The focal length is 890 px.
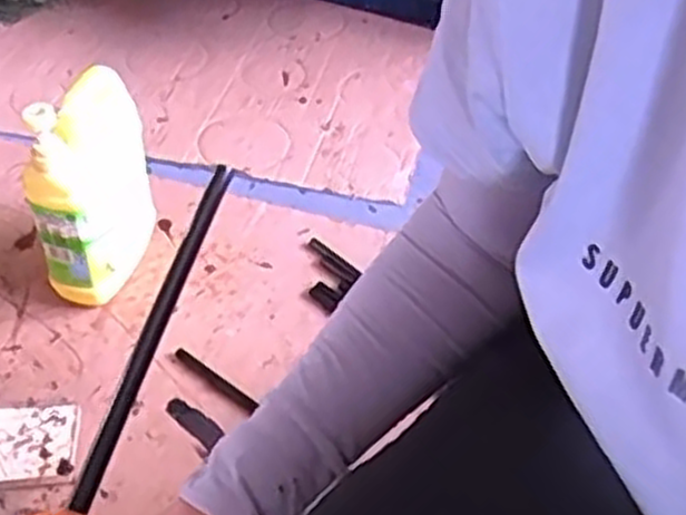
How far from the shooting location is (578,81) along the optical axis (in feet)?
1.022

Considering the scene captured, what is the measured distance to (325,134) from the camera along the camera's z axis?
1.170 metres

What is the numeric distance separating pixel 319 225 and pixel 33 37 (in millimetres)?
586

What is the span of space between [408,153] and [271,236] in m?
0.234

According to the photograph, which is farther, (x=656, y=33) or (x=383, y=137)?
(x=383, y=137)

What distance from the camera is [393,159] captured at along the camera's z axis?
3.736ft

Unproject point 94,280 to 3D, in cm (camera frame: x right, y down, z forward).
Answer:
(-25.2, 2.3, 89.6)

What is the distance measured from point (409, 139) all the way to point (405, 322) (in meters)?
0.697

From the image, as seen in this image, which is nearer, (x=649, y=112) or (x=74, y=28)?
(x=649, y=112)

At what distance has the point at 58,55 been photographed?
1.275 m

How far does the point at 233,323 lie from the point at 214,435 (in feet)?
0.463

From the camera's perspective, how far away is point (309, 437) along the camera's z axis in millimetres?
466

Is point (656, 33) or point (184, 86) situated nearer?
point (656, 33)

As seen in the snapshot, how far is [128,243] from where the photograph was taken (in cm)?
94.6

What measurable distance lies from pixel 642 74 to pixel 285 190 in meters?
0.815

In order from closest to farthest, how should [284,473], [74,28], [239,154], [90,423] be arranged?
[284,473] → [90,423] → [239,154] → [74,28]

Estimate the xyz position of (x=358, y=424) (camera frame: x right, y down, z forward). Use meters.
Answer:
(0.008, 0.089, 0.477)

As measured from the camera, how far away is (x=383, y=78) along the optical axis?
1268mm

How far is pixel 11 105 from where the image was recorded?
1.197 metres

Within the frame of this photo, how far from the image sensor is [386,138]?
3.822 ft

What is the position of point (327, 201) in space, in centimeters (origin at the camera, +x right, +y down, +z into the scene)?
(-1.8, -6.8, 107.9)

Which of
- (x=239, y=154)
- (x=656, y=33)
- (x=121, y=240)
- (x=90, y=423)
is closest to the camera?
(x=656, y=33)

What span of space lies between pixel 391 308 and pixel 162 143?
72.4 cm
